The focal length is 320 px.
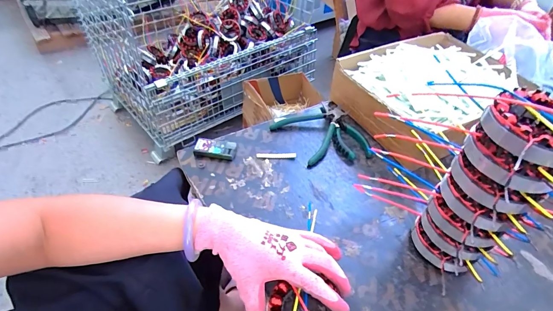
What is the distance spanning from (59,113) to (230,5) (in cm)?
101.8

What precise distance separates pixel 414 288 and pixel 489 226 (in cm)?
12.3

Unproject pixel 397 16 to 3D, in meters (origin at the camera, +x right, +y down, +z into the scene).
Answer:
(0.345, -0.393, 0.902)

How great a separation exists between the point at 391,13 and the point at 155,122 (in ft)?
2.929

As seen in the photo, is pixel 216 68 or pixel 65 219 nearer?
pixel 65 219

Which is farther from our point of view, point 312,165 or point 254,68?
point 254,68

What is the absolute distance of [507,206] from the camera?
0.311 metres

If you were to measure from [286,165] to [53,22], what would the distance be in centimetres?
229.4

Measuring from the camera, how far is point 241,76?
4.214 feet

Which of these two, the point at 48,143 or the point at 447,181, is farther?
the point at 48,143

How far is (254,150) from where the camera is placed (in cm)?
55.7

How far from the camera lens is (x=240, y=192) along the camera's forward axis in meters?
0.491

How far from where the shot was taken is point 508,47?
63.4 centimetres

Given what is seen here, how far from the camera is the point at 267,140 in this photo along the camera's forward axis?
0.575 m

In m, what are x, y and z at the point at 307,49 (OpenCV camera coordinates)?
(0.139, -0.474, 1.425)

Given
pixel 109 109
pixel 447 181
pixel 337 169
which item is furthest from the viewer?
pixel 109 109

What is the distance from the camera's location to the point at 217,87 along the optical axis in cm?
123.4

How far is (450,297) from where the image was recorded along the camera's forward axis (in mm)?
393

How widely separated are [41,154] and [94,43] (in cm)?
55.3

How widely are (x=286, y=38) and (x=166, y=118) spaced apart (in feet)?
1.925

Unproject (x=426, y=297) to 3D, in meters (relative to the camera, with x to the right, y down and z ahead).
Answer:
(0.186, 0.175, 0.392)

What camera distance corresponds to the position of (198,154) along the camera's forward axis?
1.766ft

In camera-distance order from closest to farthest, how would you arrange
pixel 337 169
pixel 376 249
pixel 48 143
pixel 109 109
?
pixel 376 249, pixel 337 169, pixel 48 143, pixel 109 109
